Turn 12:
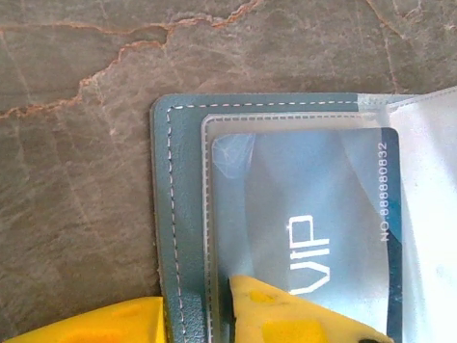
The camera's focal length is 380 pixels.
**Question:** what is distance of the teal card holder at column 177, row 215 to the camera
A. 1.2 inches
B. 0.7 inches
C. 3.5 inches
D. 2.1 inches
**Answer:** C

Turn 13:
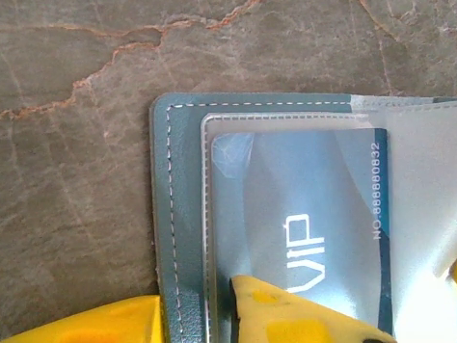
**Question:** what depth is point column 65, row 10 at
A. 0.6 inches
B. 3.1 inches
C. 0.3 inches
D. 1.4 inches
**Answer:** B

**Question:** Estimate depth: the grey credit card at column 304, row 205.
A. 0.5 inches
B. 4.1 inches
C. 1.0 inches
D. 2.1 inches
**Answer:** B

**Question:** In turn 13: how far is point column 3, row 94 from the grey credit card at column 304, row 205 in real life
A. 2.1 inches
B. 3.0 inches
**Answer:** B

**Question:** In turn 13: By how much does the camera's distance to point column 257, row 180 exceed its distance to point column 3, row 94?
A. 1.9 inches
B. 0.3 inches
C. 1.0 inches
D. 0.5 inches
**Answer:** C

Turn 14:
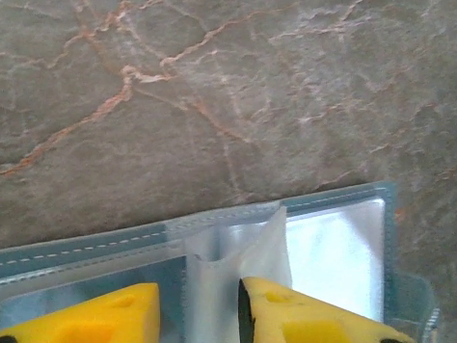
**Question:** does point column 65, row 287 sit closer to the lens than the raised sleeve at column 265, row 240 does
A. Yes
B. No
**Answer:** A

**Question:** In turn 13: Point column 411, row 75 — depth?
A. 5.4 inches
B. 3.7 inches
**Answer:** A

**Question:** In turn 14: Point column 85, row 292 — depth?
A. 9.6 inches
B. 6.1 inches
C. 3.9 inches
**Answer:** C

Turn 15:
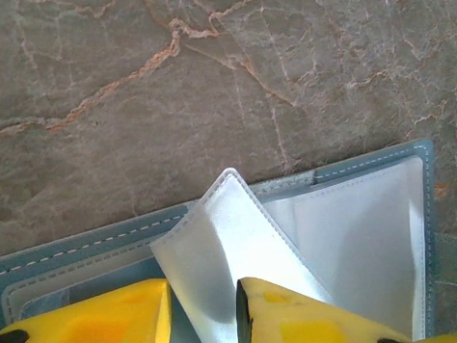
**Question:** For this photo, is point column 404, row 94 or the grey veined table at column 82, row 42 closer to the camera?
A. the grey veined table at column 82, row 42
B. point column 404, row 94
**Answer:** A

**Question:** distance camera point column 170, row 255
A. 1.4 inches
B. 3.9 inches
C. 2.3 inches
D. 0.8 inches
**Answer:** B

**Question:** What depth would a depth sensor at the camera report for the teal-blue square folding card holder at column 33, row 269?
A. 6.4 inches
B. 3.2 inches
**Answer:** B

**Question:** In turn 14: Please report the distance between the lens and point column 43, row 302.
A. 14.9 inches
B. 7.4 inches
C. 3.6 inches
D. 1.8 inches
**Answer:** C

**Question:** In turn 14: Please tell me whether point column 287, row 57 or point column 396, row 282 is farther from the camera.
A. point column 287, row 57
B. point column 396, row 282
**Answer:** B

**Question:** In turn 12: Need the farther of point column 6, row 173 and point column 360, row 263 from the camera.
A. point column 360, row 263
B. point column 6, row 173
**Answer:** A

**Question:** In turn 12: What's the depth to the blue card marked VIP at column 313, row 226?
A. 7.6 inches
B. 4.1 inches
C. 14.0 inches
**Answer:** B

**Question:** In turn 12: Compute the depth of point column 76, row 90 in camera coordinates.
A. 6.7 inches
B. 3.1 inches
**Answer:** B

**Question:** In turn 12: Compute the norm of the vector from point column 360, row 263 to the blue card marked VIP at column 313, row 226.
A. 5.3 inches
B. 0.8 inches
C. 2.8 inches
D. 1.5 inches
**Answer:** B

